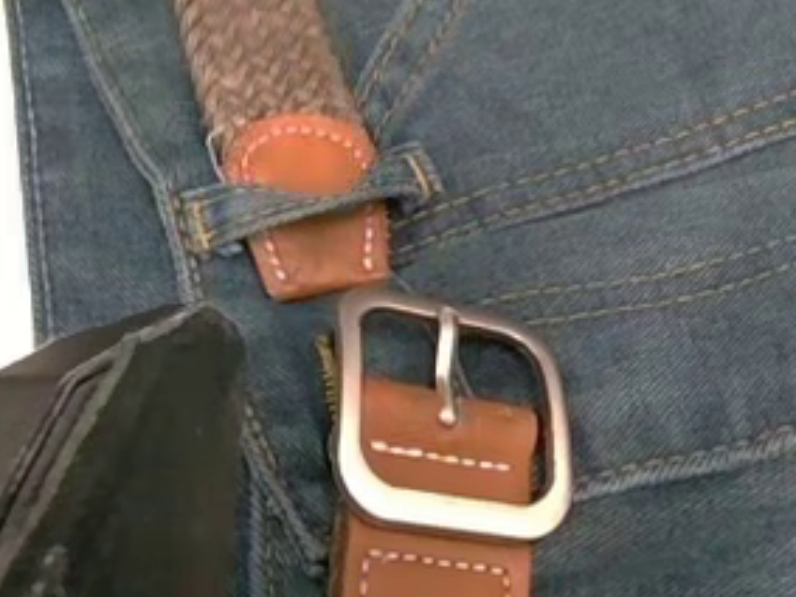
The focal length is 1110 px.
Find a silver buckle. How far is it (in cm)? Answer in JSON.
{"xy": [392, 505], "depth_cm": 16.8}
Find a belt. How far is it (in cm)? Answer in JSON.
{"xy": [454, 477], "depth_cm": 17.6}
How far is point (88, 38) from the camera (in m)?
0.224
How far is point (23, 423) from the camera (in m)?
0.069
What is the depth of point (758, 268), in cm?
21.5
